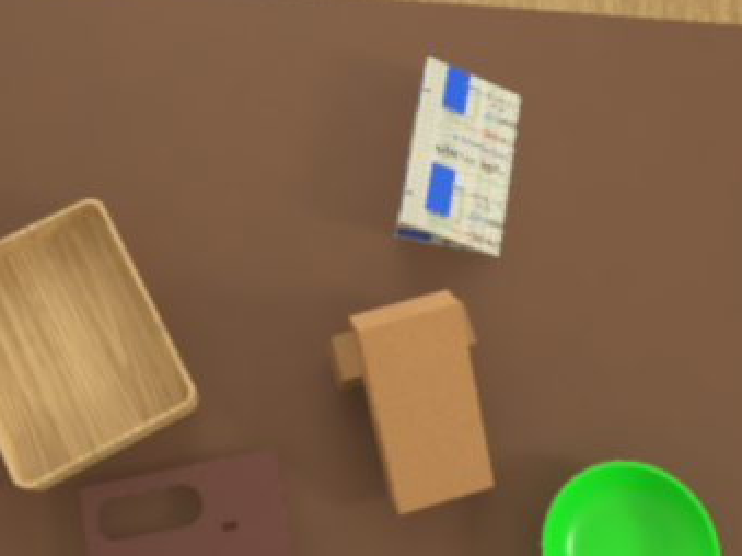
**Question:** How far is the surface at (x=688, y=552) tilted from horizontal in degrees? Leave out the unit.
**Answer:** 44

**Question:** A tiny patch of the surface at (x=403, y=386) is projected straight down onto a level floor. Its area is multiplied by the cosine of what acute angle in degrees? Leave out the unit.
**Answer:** 33

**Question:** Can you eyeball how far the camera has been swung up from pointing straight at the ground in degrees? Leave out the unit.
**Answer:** 15

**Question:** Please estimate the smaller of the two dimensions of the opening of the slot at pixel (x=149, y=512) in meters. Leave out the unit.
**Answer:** 0.03

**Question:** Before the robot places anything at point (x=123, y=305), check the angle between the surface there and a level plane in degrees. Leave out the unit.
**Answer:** 0

